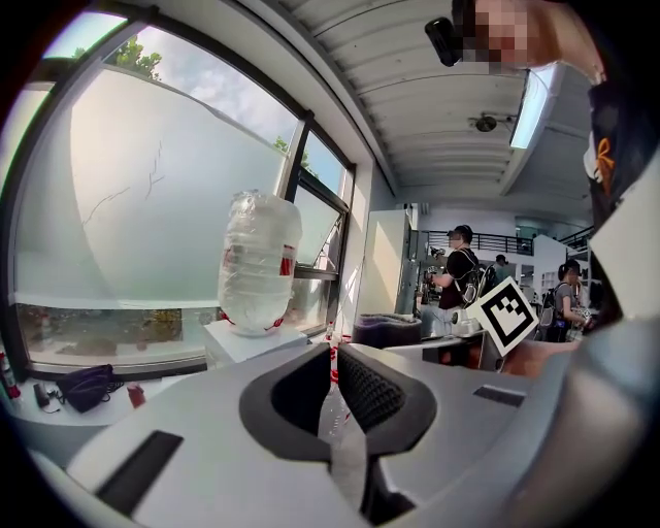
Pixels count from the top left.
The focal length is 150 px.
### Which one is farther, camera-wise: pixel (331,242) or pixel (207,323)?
Pixel (331,242).

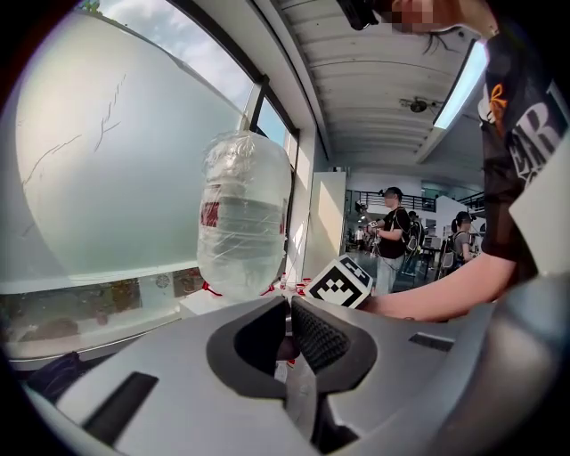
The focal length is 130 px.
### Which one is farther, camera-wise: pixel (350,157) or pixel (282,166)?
Pixel (350,157).

